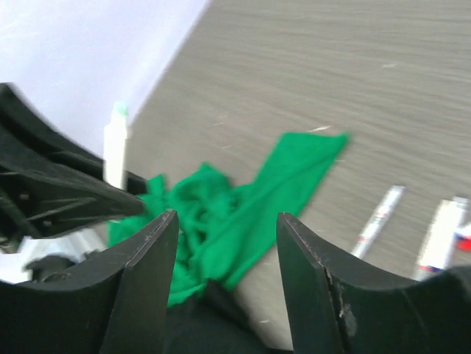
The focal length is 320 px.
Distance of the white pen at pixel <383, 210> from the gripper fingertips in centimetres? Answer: ~28.0 cm.
